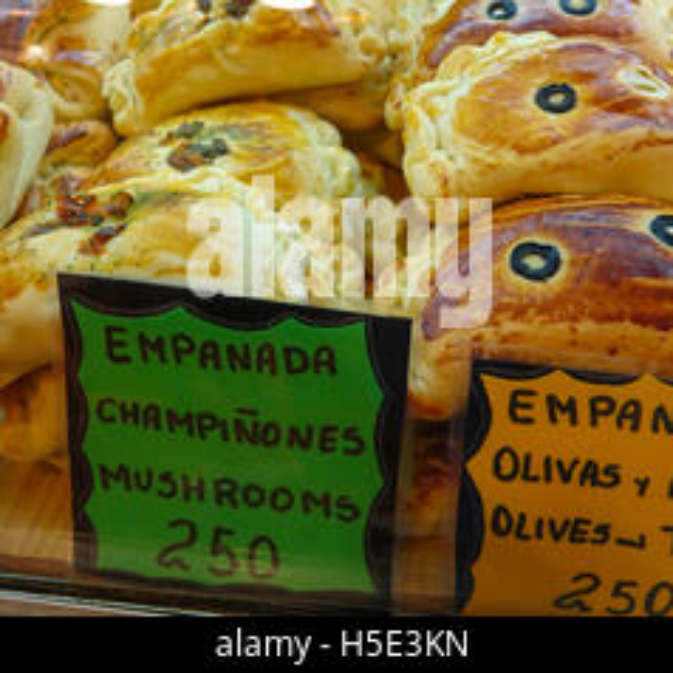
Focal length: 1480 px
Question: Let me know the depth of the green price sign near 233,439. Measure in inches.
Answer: Approximately 18.5 in

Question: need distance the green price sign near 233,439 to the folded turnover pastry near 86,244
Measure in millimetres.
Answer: Approximately 81 mm

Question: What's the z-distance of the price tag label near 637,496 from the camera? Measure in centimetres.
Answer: Approximately 45.1 cm

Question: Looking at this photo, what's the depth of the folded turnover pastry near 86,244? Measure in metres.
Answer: Approximately 0.487 m

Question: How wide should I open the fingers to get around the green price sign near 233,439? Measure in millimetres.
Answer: Approximately 112 mm

